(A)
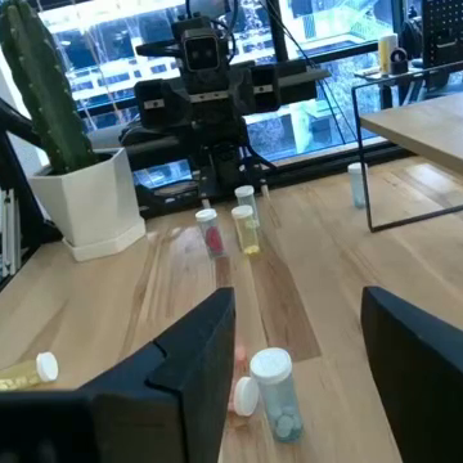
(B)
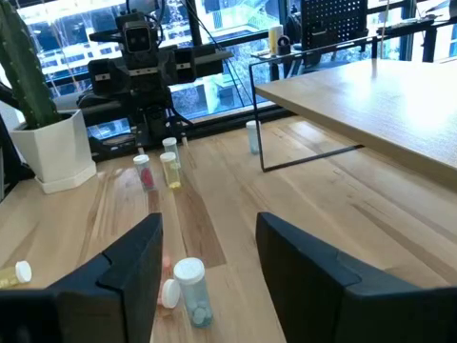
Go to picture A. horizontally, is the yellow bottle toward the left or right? Left
